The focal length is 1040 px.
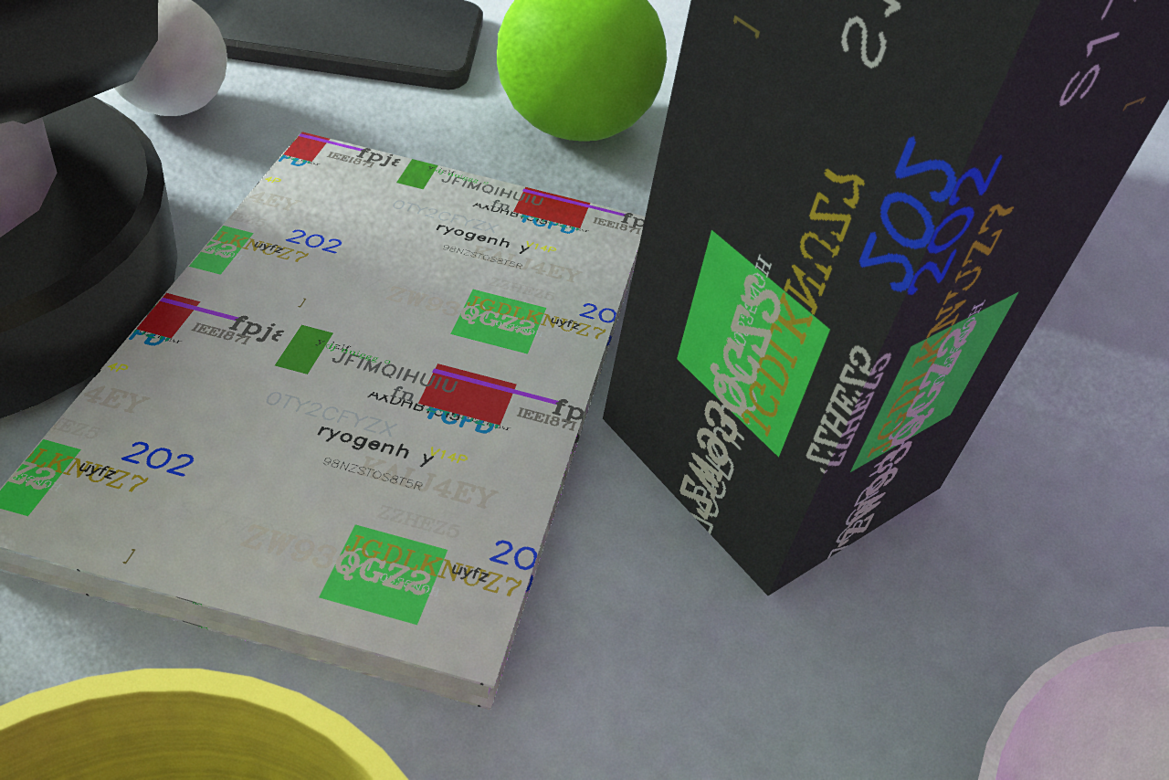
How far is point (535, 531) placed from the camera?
0.850 feet

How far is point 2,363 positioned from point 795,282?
7.71 inches

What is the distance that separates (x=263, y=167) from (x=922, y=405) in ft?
0.80

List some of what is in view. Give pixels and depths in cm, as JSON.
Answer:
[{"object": "ball", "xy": [179, 62], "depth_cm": 35.7}]

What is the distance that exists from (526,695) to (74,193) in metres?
0.19

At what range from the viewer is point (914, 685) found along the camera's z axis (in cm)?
25.5

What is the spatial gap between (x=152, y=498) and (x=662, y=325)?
132 millimetres

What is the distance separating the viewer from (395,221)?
1.113 ft

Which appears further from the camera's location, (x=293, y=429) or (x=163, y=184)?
(x=163, y=184)

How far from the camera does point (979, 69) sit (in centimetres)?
16.7

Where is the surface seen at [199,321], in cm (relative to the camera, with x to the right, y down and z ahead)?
(-10.9, -1.9, 29.5)

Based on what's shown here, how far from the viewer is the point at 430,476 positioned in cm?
26.7

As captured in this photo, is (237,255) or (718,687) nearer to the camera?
(718,687)

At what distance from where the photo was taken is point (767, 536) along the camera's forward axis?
10.16 inches

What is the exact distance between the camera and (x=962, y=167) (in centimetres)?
17.6

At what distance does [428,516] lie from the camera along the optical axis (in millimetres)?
258

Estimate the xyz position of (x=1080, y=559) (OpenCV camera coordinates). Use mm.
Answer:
(139, 47, 291)

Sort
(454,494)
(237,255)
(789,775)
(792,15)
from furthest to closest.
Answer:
(237,255) → (454,494) → (789,775) → (792,15)
